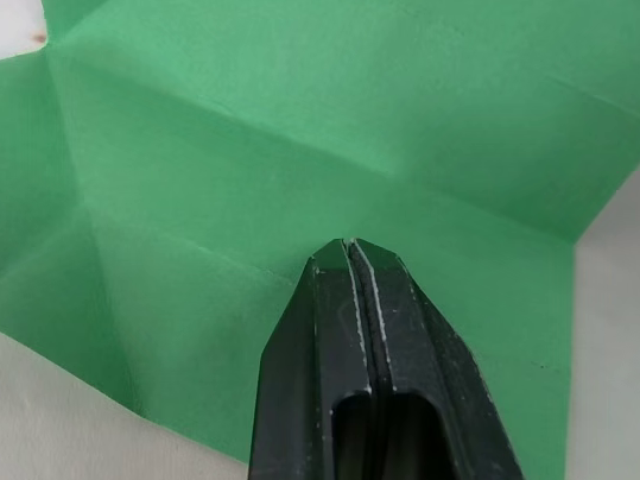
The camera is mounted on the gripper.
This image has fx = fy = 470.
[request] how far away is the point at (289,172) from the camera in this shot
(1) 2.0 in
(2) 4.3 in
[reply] 2
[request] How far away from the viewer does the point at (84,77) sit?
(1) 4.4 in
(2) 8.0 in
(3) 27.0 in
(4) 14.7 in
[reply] 1
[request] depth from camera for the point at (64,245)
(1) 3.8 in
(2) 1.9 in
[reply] 1
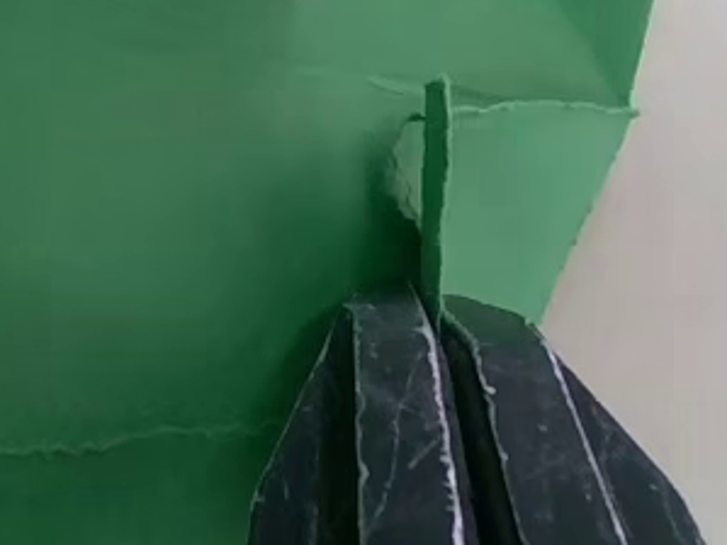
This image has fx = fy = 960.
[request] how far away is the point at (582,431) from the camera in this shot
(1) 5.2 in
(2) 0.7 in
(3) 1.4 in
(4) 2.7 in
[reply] 4
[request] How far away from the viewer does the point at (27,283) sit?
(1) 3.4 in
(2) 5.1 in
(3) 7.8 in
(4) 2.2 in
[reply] 1
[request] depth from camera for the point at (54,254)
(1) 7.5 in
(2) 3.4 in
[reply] 2
